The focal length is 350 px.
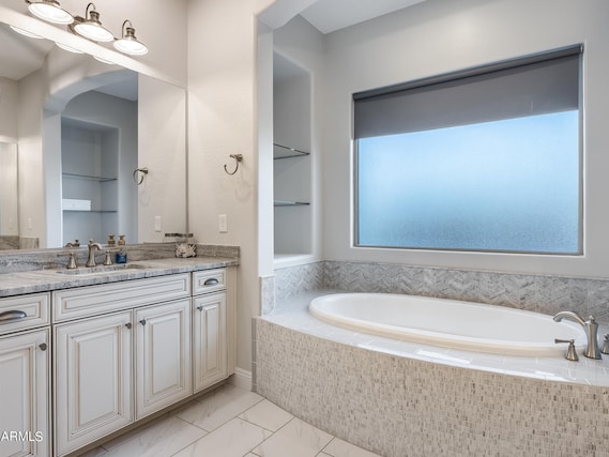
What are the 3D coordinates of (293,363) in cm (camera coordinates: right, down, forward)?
(-6, 79, 204)

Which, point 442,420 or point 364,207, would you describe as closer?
point 442,420

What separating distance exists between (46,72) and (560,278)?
338 cm

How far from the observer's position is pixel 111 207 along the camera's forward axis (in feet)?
7.69

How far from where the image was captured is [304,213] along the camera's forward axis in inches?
124

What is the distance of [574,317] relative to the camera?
1662mm

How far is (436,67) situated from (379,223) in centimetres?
131

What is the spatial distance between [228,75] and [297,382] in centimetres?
209

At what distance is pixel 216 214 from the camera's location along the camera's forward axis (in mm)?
2551

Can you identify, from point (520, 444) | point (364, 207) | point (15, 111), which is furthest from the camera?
point (364, 207)

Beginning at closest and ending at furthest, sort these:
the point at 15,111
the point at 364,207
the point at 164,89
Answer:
the point at 15,111 → the point at 164,89 → the point at 364,207

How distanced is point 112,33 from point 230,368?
233 cm

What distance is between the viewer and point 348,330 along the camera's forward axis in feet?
6.64

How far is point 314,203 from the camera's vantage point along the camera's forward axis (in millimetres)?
3122

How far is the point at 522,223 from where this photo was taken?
2457mm

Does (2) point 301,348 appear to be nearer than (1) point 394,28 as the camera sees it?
Yes

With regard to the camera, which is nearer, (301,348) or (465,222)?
(301,348)

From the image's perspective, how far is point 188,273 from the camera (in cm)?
211

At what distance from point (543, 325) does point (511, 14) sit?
211cm

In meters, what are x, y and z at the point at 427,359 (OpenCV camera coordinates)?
(0.57, 0.60, 1.58)

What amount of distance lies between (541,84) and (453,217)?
1.08 m

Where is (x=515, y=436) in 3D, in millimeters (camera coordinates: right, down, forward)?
(852, 838, 1379)

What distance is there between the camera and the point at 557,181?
234 cm
